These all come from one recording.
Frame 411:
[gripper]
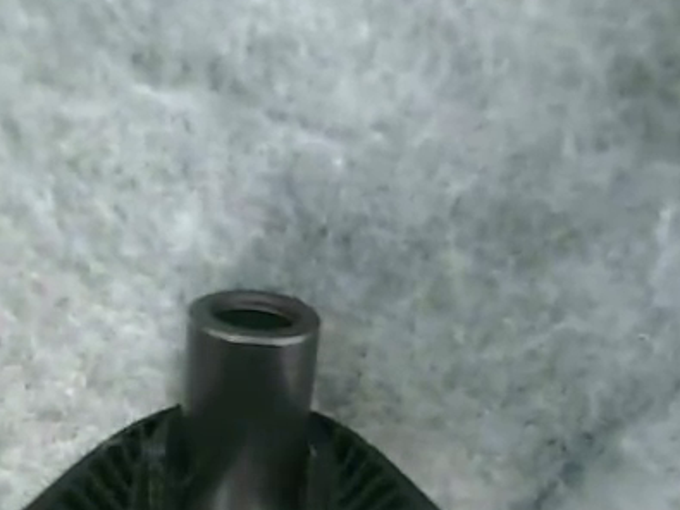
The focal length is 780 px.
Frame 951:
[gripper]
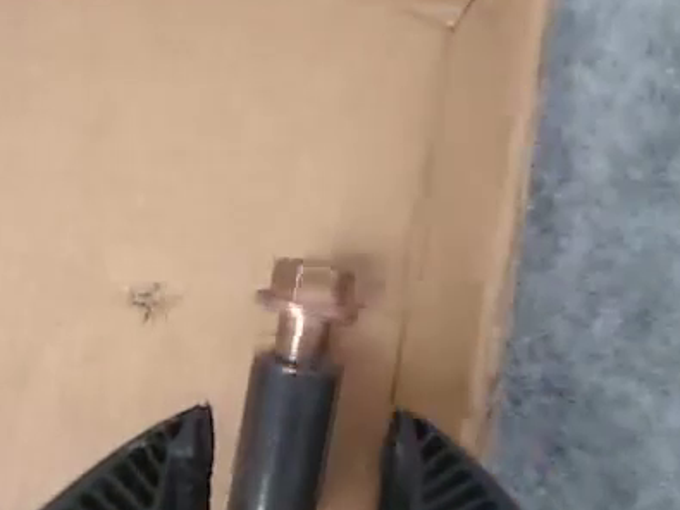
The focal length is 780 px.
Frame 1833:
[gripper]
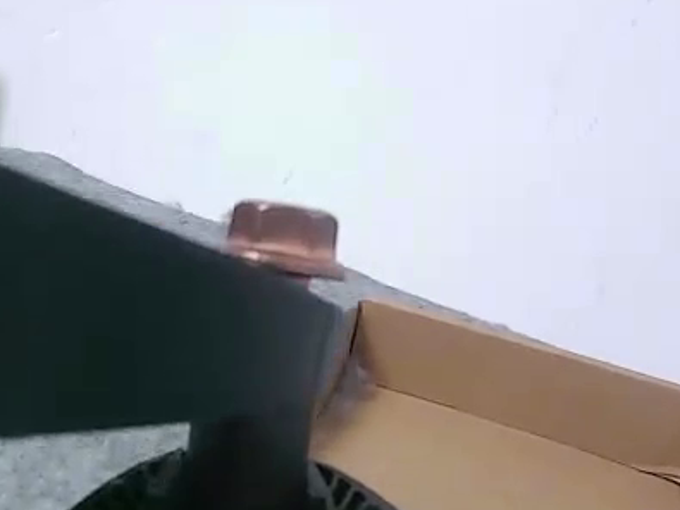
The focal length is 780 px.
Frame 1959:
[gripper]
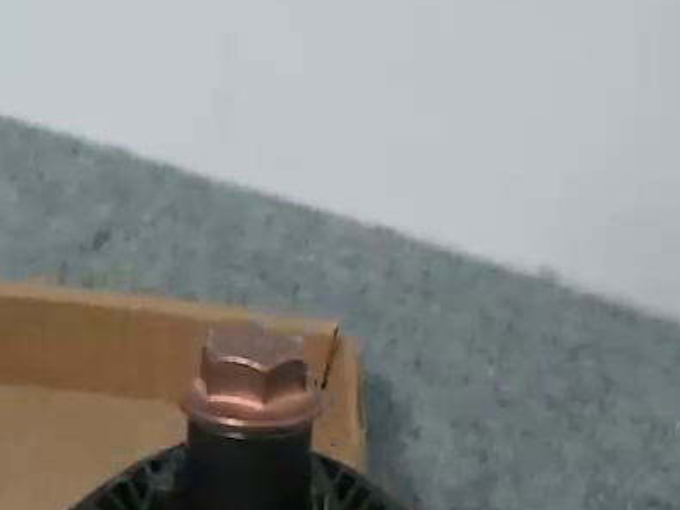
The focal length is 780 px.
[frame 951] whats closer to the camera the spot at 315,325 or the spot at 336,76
The spot at 315,325.
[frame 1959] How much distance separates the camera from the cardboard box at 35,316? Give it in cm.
25.2 cm.
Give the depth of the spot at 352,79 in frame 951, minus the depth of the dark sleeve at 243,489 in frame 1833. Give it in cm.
10.5 cm.
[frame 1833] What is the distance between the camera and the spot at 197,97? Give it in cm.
56.2 cm.
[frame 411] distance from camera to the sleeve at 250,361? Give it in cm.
9.8 cm.
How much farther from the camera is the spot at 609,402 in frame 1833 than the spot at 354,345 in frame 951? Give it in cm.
15.8 cm.
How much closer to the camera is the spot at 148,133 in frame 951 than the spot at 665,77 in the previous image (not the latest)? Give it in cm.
24.4 cm.
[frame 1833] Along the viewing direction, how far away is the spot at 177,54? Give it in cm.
55.9 cm.
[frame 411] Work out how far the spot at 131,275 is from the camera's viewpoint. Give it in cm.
11.3 cm.
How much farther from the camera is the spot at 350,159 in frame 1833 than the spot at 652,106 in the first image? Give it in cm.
41.5 cm.
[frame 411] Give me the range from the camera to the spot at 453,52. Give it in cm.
10.9 cm.
